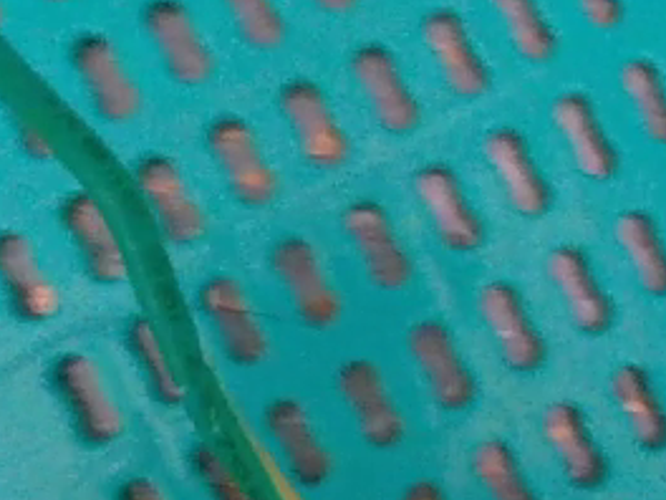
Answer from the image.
Operator: Range to the point at [276, 11], in centimeters? Roughly is fine.
Robot: 11 centimetres
Operator: What depth does the camera see the point at [541, 256] at, in centimeters? Roughly is fine.
Robot: 11 centimetres
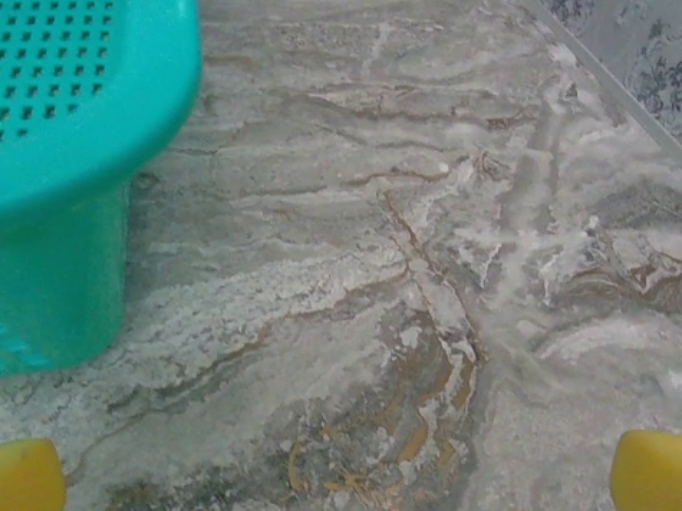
Operator: Range to the point at [85, 42], in centimeters? Roughly is fine.
Robot: 27 centimetres
Operator: What depth does the camera see the point at [510, 439] at, in centimeters? Roughly is fine.
Robot: 16 centimetres
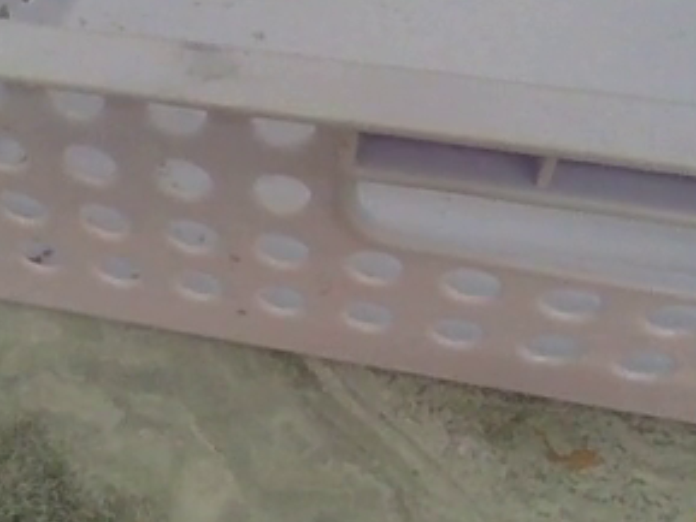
Operator: Range to the point at [682, 342], in centimeters? Roughly is fine.
Robot: 15 centimetres
Operator: What depth does the camera see the point at [441, 157] at, in centimeters? Roughly is fine.
Robot: 12 centimetres
